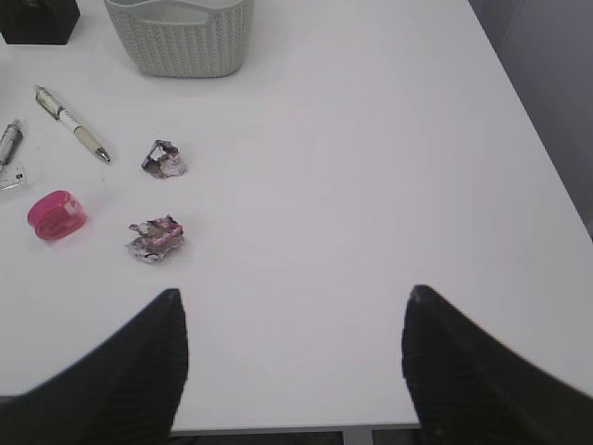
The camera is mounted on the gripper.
> If the pink sharpener were slid left in the camera's view with the gripper held still, would the two get closer?
no
> A gripper heading camera-right to come level with the pink sharpener halts here. Which error is this, overshot or stopped short?
overshot
